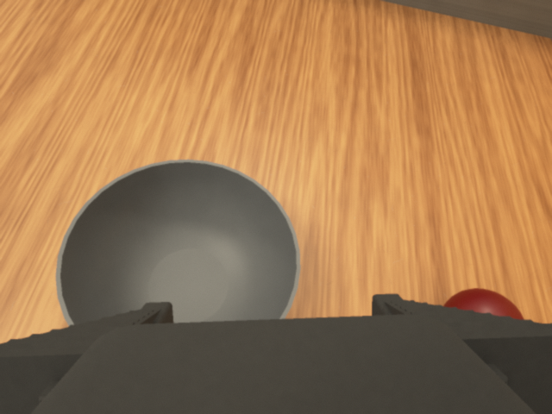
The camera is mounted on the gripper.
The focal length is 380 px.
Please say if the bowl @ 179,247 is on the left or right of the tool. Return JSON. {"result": "left"}
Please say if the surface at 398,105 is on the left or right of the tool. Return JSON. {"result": "right"}
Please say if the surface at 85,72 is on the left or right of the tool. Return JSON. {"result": "left"}
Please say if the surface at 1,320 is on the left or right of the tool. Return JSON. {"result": "left"}
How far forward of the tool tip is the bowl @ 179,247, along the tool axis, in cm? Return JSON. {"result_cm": 21.9}
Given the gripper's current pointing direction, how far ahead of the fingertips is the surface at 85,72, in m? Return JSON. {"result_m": 0.352}
